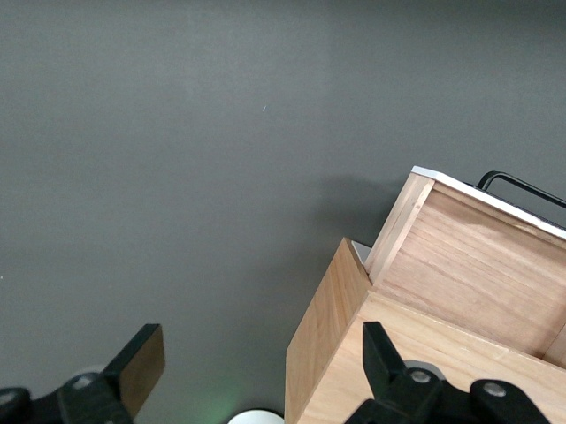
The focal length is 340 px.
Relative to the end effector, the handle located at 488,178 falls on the right.
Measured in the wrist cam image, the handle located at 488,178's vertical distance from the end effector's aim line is 8.5 centimetres up.
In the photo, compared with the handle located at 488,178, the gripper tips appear lower.
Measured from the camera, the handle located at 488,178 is 43.3 centimetres away.
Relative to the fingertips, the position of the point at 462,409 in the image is lower.
